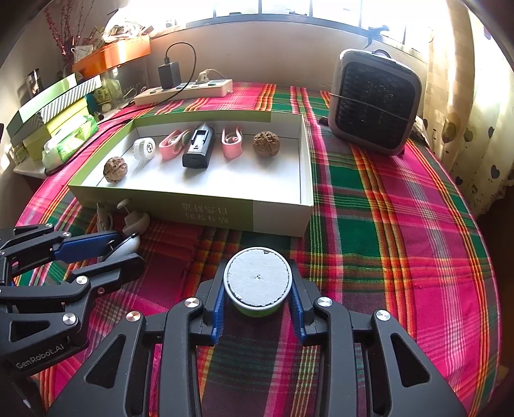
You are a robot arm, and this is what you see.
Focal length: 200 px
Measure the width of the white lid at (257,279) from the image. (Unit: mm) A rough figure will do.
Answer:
34 mm
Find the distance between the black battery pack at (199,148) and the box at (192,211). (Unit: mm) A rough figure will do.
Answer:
82 mm
